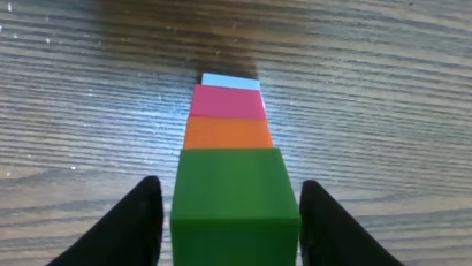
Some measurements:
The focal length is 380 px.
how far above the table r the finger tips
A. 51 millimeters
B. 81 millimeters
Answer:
B.
